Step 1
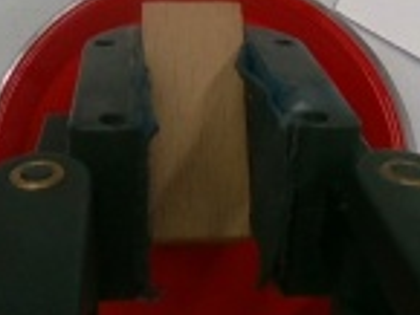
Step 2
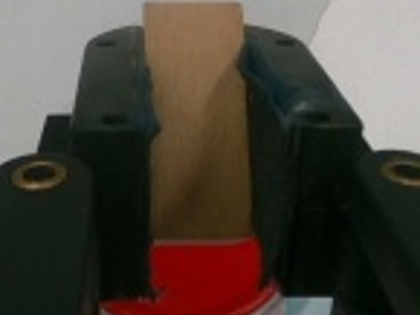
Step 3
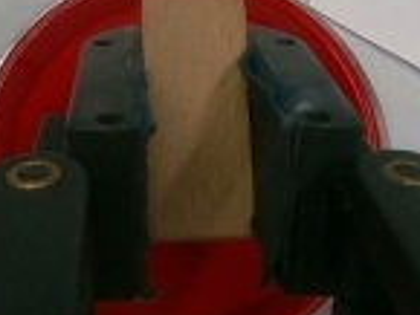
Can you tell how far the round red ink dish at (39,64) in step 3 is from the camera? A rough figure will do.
approximately 12 cm
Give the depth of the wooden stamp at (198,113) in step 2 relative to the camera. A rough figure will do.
approximately 10 cm
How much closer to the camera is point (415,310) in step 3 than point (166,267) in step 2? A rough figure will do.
12 cm
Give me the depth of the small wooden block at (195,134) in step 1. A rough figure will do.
approximately 10 cm
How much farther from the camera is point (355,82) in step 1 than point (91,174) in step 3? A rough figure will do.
4 cm
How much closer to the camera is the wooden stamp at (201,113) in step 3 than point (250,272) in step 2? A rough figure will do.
8 cm
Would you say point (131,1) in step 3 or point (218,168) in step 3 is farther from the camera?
point (131,1) in step 3
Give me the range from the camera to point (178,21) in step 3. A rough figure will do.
approximately 10 cm
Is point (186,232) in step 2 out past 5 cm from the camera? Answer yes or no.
yes
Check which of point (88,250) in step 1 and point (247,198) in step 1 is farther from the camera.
point (247,198) in step 1
